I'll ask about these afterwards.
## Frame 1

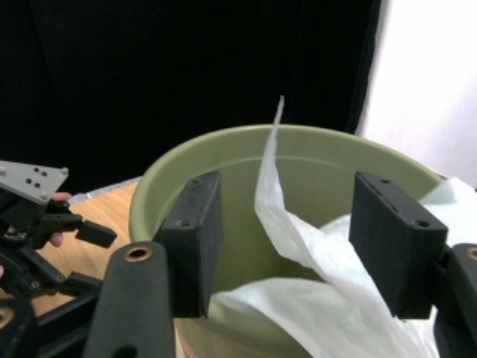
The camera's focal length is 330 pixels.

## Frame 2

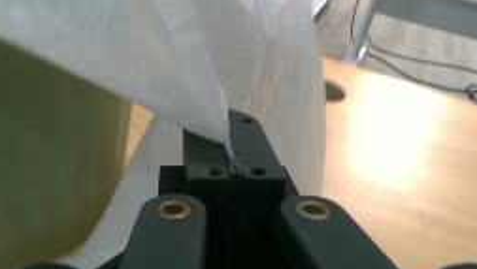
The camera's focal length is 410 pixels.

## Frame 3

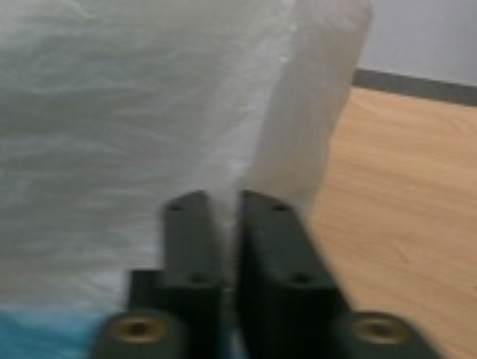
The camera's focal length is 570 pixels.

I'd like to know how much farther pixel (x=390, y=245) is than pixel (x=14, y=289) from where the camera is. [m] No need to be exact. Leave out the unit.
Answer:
0.2
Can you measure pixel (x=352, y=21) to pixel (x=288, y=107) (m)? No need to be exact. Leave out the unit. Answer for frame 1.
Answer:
0.5
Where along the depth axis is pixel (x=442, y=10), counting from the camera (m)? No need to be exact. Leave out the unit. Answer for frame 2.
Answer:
1.7
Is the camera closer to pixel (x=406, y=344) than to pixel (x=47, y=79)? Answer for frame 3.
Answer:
yes
